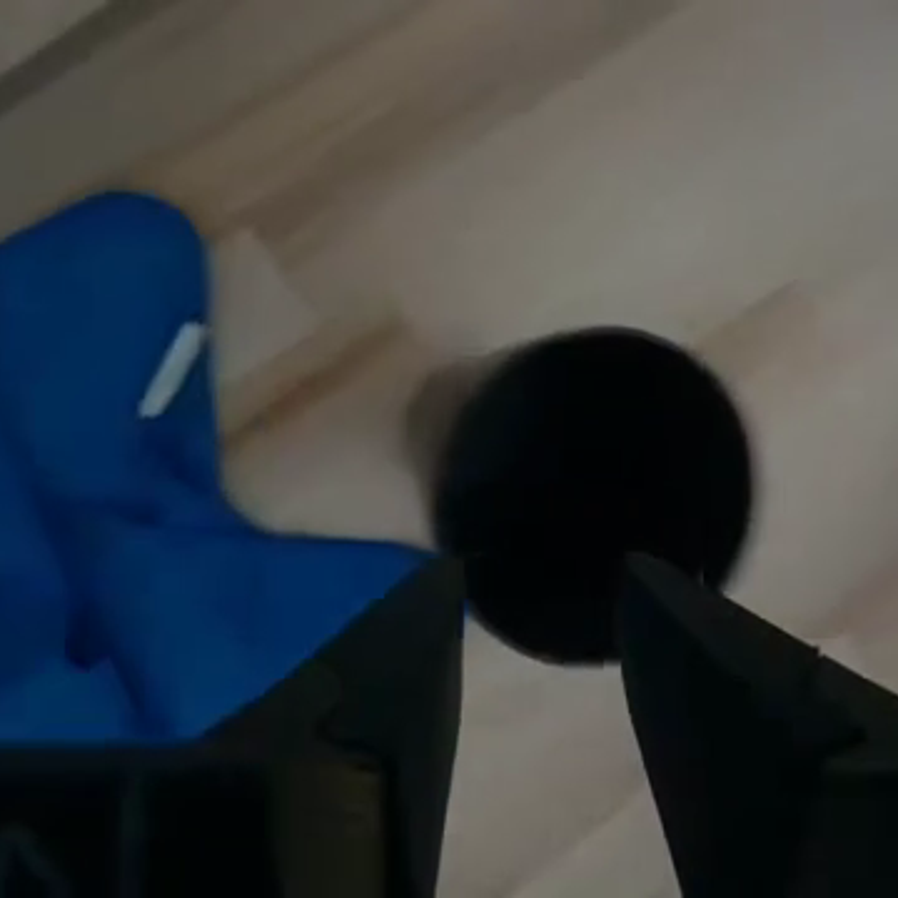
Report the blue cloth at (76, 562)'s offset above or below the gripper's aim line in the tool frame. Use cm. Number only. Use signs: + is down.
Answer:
7.1
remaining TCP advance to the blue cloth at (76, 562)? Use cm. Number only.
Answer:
14.7
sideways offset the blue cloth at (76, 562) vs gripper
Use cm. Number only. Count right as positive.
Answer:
-14.4
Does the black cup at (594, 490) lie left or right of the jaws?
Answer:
right
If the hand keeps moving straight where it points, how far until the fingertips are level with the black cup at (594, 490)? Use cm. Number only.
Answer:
7.8
